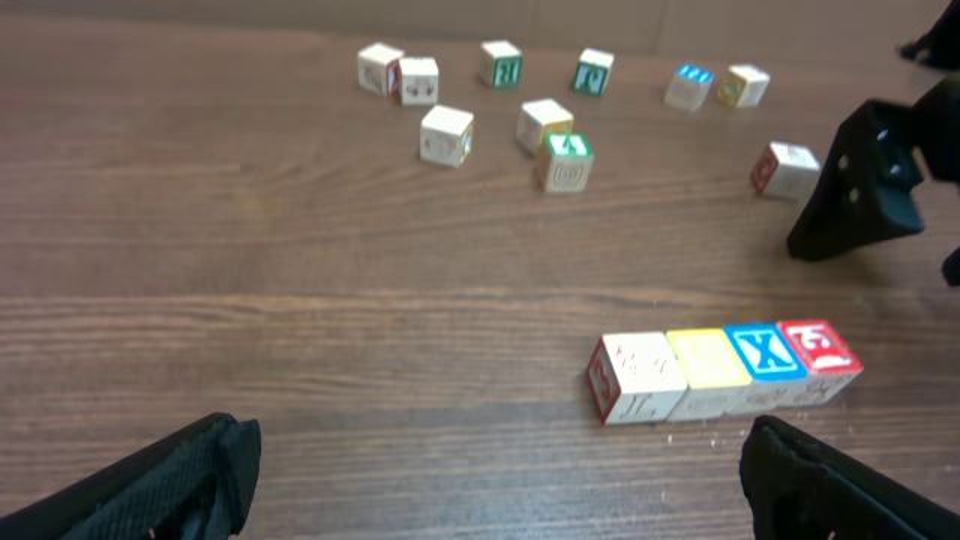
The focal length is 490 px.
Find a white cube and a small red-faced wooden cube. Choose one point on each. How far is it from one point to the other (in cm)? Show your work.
White cube: at (444, 126), depth ≈ 33.8 cm
Small red-faced wooden cube: at (831, 362), depth ≈ 22.3 cm
Gap in the image plane ≈ 23.6 cm
Depth gap = 33.8 − 22.3 = 11.5 cm
Distance = √(gap in the image plane² + depth gap²) = √(23.6² + 11.5²) = 26.3 cm
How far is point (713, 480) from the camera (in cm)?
20.9
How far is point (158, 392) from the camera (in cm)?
20.9
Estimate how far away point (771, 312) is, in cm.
28.5
